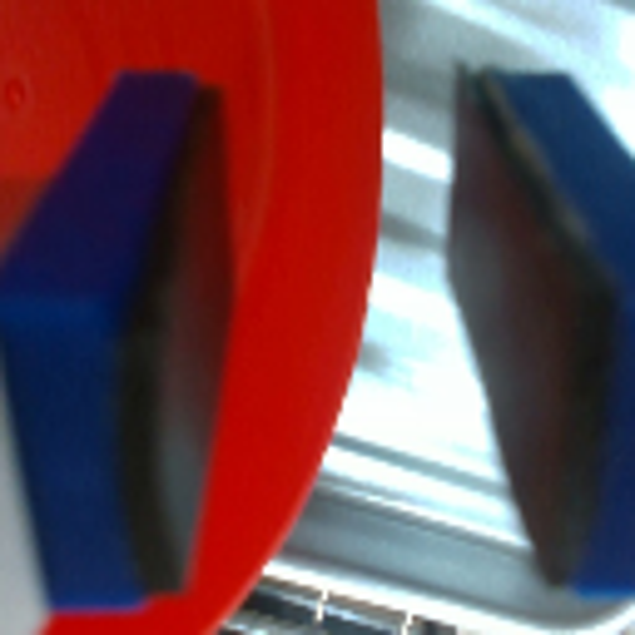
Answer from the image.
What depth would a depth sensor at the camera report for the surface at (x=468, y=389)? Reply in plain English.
The distance between the lens and the surface at (x=468, y=389) is 224 mm.
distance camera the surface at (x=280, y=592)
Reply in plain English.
The surface at (x=280, y=592) is at a depth of 241 mm.
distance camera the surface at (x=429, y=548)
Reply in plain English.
The distance from the camera to the surface at (x=429, y=548) is 236 mm.
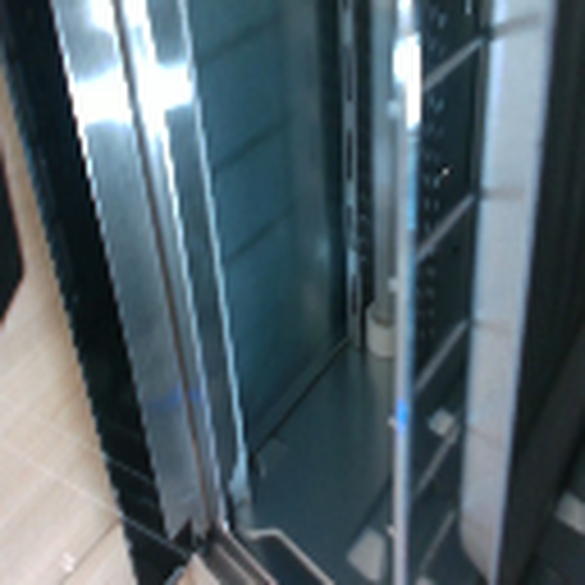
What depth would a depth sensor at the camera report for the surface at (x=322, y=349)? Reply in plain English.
The distance between the lens and the surface at (x=322, y=349) is 232 mm.
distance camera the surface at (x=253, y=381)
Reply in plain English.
The surface at (x=253, y=381) is at a depth of 205 mm.
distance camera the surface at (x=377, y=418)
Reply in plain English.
The distance from the camera to the surface at (x=377, y=418) is 210 mm.
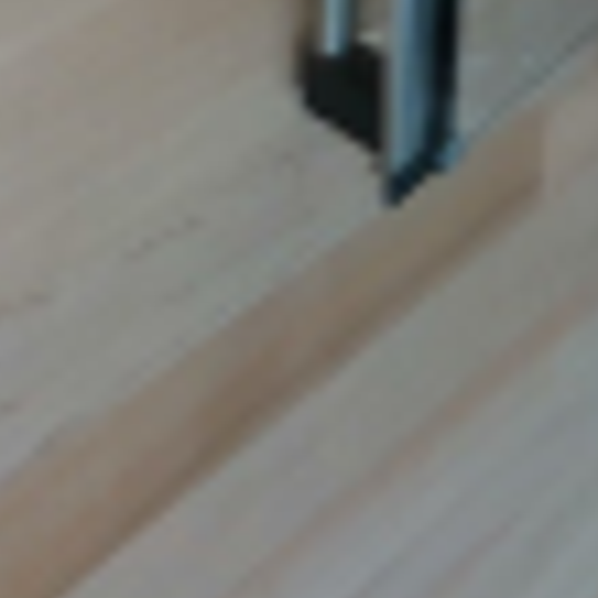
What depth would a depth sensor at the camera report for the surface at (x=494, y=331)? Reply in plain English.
The distance between the lens and the surface at (x=494, y=331) is 497 mm.
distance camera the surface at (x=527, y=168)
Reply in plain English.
The surface at (x=527, y=168) is at a depth of 481 mm.
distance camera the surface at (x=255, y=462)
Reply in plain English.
The distance from the camera to the surface at (x=255, y=462) is 417 mm.
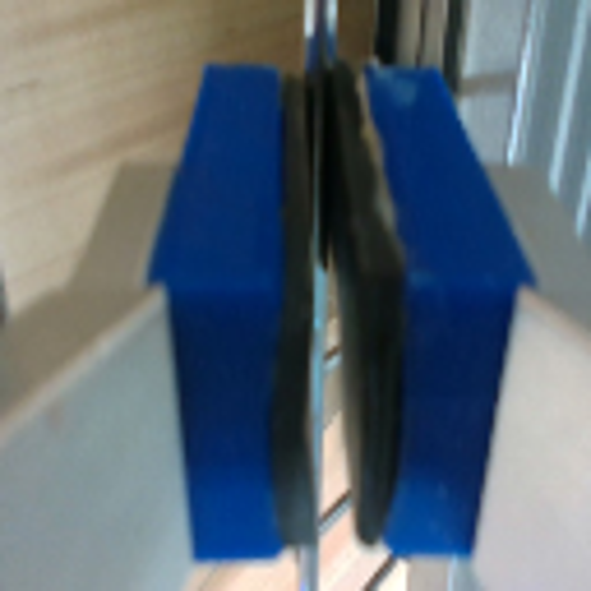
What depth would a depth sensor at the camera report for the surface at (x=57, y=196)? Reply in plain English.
The distance between the lens and the surface at (x=57, y=196) is 145 mm.
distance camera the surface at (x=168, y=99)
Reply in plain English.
The surface at (x=168, y=99) is at a depth of 160 mm.
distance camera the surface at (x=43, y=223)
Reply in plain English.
The distance from the camera to the surface at (x=43, y=223) is 145 mm.
